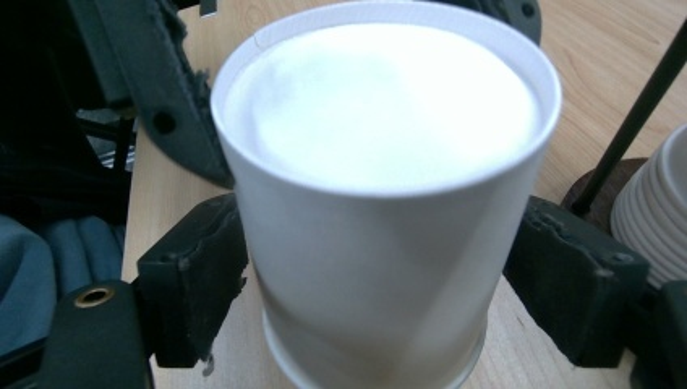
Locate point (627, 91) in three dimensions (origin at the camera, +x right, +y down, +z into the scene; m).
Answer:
(0.195, -0.071, 0.237)

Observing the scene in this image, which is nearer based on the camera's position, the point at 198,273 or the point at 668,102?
the point at 198,273

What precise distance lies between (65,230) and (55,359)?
0.839 feet

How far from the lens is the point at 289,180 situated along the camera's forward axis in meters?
0.049

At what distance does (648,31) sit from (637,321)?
0.312m

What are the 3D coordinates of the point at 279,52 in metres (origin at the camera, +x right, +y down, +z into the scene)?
(-0.013, -0.031, 0.075)

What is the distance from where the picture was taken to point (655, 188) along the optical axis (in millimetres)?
141

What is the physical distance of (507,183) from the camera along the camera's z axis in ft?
0.175

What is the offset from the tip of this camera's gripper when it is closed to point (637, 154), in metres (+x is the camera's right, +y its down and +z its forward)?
(0.168, -0.033, 0.096)

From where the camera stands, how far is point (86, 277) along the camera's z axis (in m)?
0.224

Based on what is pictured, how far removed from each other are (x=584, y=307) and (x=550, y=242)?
1.4 cm

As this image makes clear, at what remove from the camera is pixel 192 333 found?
6.9cm

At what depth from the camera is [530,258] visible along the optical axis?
8.2 centimetres

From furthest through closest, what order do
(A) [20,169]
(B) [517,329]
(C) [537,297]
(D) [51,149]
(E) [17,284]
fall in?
(D) [51,149]
(A) [20,169]
(E) [17,284]
(B) [517,329]
(C) [537,297]

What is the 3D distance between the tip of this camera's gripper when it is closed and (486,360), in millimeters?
101

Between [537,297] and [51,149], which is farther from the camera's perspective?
[51,149]

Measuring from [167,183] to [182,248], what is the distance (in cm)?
21.7

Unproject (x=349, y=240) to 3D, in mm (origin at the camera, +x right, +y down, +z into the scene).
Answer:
(1, 7, 53)

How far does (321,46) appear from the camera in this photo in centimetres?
7.6

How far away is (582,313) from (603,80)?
0.815 ft

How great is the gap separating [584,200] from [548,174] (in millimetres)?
40

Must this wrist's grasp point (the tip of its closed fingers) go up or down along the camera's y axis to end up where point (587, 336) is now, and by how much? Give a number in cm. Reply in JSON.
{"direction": "down", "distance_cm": 2.0}

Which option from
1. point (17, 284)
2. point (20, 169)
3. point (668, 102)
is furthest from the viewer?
point (20, 169)

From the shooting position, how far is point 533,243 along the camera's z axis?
0.080 metres

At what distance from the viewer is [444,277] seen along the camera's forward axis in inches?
2.41

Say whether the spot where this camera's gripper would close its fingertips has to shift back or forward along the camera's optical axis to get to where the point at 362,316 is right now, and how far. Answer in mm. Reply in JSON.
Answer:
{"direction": "back", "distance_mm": 47}

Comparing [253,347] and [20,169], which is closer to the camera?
[253,347]
